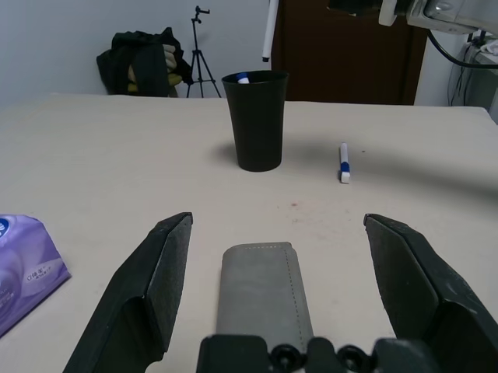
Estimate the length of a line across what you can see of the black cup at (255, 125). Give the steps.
Actual size ≈ 13.4 cm
Opposite edges: (255, 71), (255, 171)
Apparent size = 171 − 71 = 100 px
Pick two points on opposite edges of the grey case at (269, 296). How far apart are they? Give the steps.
Actual size ≈ 5.6 cm
Opposite edges: (219, 294), (305, 298)
Apparent size = √((305 − 219)² + (298 − 294)²) = 86 px
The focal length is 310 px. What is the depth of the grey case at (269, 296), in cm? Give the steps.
Distance = focal length × actual size ÷ apparent size = 310 × 5.6 ÷ 86 = 20.2 cm
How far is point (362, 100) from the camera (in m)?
2.004
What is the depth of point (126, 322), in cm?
7.2
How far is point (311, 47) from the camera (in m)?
2.004
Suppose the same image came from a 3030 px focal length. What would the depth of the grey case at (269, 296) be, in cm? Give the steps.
Distance = focal length × actual size ÷ apparent size = 3030 × 5.6 ÷ 86 = 197.3 cm
